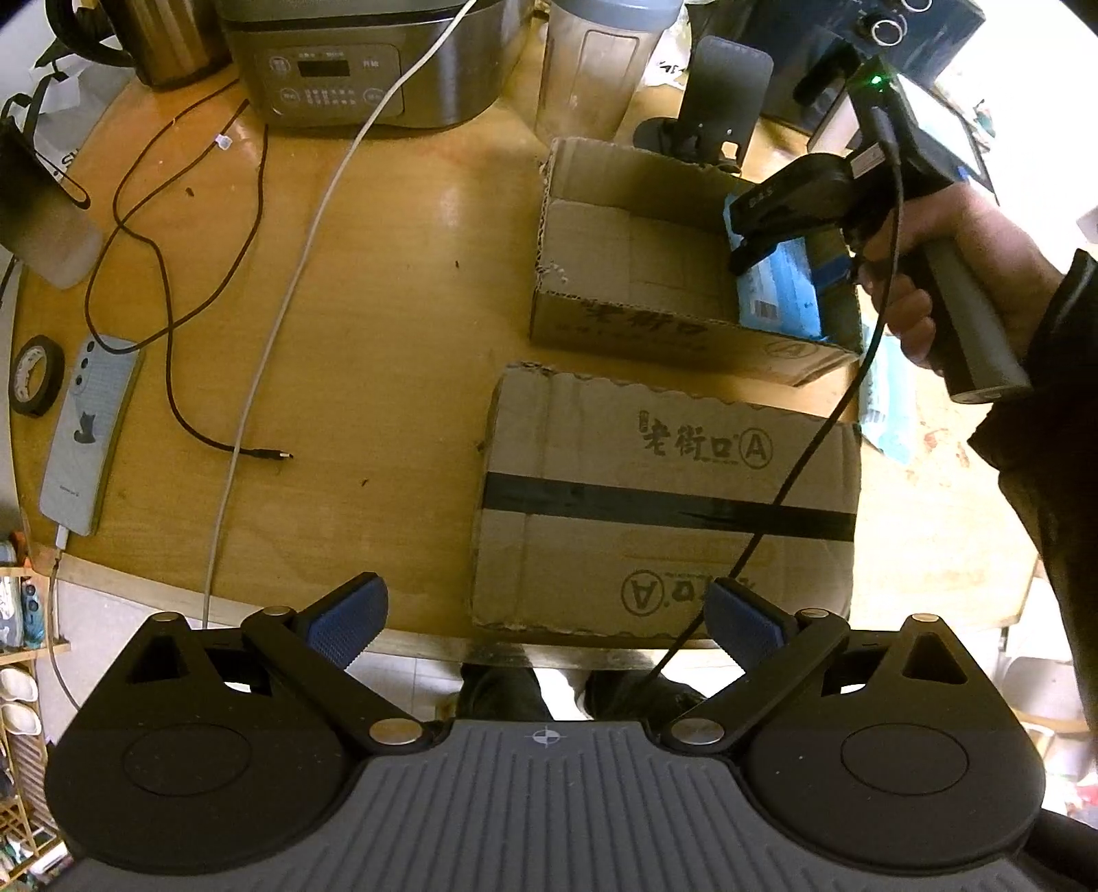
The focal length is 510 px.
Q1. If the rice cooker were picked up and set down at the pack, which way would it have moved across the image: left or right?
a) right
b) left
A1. a

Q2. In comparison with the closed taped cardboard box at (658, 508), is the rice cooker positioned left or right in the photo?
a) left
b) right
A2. a

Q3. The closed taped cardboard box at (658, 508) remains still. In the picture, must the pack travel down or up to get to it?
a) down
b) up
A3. a

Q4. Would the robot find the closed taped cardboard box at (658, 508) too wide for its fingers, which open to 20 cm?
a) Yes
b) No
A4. b

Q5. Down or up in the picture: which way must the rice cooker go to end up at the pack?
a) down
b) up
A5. a

